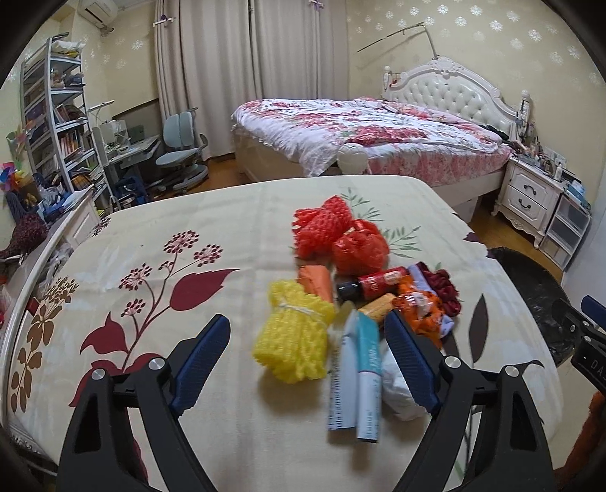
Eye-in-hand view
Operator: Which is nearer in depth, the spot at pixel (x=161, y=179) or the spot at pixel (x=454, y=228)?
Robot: the spot at pixel (x=454, y=228)
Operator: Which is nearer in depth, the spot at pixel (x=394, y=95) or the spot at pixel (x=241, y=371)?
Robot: the spot at pixel (x=241, y=371)
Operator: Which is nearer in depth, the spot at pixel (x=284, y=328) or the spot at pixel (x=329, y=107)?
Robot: the spot at pixel (x=284, y=328)
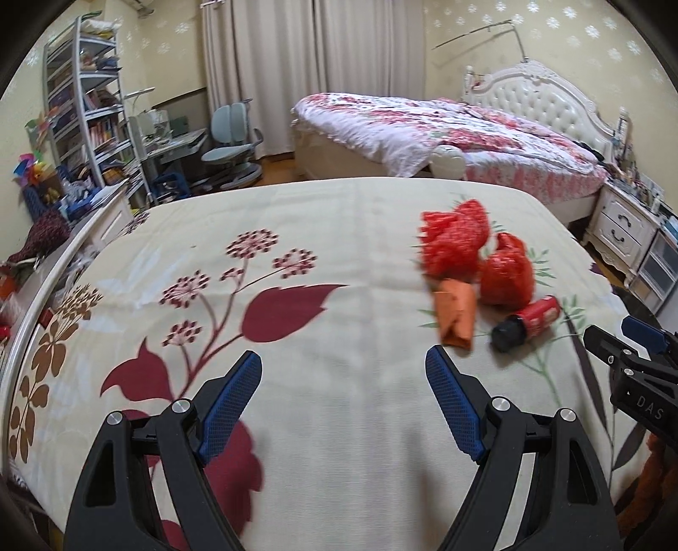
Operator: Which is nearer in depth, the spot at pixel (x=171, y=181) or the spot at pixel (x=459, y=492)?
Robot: the spot at pixel (x=459, y=492)
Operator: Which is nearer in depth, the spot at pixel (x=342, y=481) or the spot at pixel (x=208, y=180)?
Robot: the spot at pixel (x=342, y=481)
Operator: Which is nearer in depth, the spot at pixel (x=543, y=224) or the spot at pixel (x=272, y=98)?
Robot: the spot at pixel (x=543, y=224)
